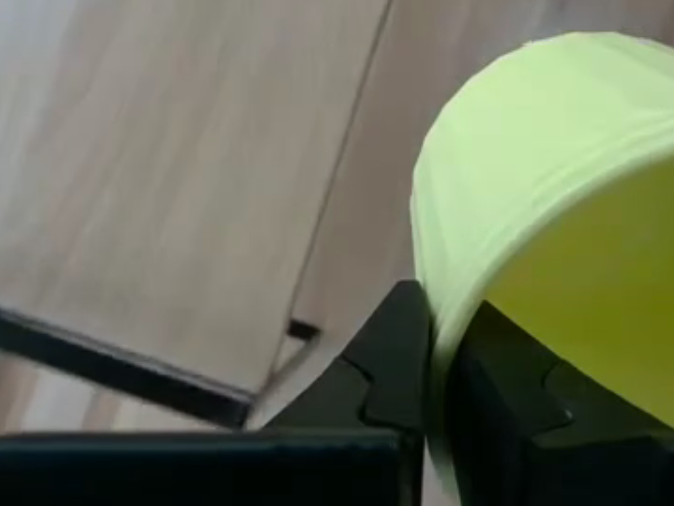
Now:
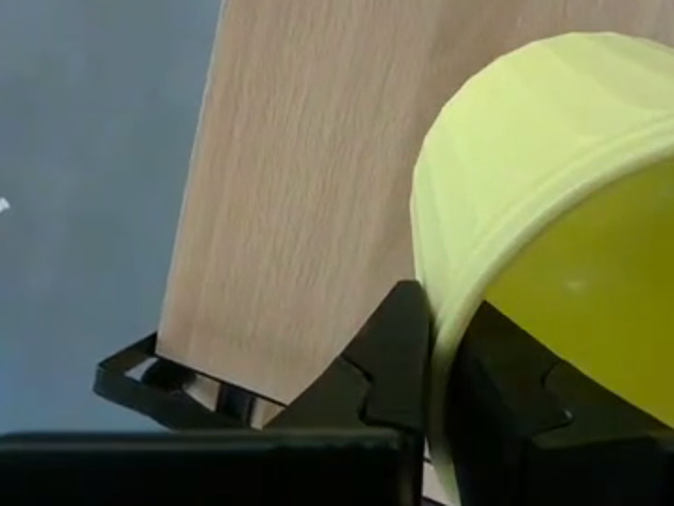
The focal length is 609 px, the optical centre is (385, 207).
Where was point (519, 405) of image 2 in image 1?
on the gripper
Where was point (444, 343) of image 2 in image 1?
on the gripper
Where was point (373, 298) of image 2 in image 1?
[26, 178]
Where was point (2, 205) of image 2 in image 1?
out of view
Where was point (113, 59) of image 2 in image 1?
out of view
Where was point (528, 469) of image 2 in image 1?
on the gripper
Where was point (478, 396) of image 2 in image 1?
on the gripper
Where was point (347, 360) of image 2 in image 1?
on the gripper
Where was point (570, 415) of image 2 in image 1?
on the gripper
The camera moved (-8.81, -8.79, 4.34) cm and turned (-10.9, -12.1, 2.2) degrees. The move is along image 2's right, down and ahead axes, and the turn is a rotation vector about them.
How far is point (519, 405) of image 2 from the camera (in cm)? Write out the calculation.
Match in image 1: it moves with the camera, so can't triangulate
Depth by eye ≈ 6.4 cm
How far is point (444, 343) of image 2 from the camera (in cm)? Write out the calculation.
Match in image 1: it moves with the camera, so can't triangulate
Depth by eye ≈ 8.6 cm
